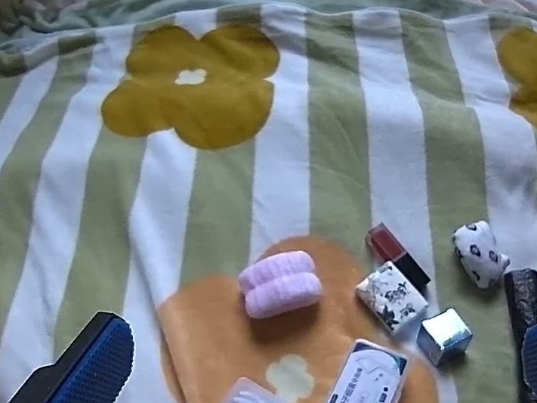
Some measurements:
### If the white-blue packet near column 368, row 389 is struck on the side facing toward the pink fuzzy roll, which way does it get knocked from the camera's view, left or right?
right

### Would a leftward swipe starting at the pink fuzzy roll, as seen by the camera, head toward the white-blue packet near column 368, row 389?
no

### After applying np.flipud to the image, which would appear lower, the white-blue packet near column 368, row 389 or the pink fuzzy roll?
the pink fuzzy roll

